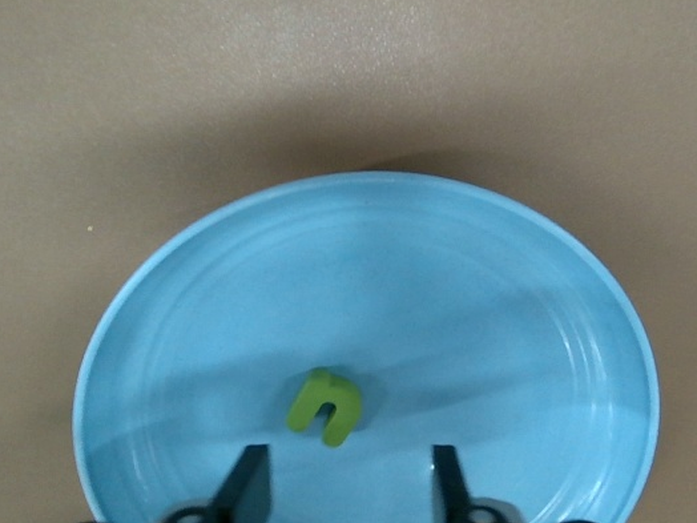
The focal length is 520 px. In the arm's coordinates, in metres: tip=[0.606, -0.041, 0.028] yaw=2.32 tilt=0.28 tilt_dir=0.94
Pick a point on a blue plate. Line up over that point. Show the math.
Blue plate: at (486, 336)
Spot straight below the gripper: (349, 426)
Error right in the picture ≈ 0.050 m
Error up in the picture ≈ 0.030 m
Picture right, in the arm's axes = (cos(yaw), sin(yaw)) = (cos(2.32), sin(2.32)) = (-0.681, 0.732)
Picture up, in the arm's axes = (-sin(yaw), cos(yaw)) = (-0.732, -0.681)
Move = error right × picture right + error up × picture up = 0.050 × (-0.681, 0.732) + 0.030 × (-0.732, -0.681) = (-0.056, 0.016) m
New position = tip + move = (0.606, -0.041) + (-0.056, 0.016) = (0.550, -0.025) m
Distance to move = √((-0.056)² + 0.016²) = 0.058 m
Lined up before moving (within 0.02 m)? 0.058 ≥ 0.02, so no
